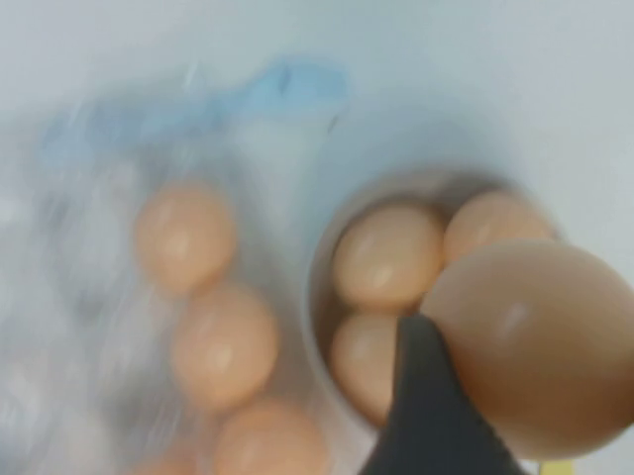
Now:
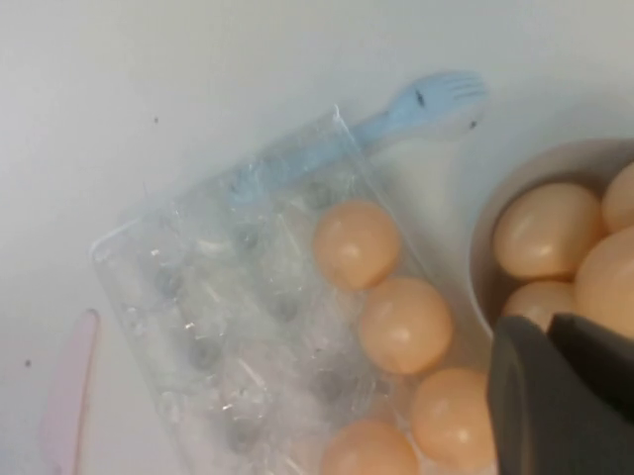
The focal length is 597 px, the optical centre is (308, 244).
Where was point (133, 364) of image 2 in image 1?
out of view
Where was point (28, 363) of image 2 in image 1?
out of view
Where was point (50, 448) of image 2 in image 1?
out of view
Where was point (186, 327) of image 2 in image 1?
out of view
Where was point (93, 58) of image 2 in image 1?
out of view
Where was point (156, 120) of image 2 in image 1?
out of view
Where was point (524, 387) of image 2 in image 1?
on the gripper
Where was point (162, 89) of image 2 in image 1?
out of view
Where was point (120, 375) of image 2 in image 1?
out of view
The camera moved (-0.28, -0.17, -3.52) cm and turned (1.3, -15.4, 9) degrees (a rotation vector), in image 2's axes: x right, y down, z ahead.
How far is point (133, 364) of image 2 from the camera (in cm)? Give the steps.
Match in image 1: out of view, so can't triangulate
Depth ≈ 33.6 cm
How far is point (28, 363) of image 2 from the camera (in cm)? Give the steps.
Match in image 1: out of view, so can't triangulate
Depth ≈ 35.0 cm
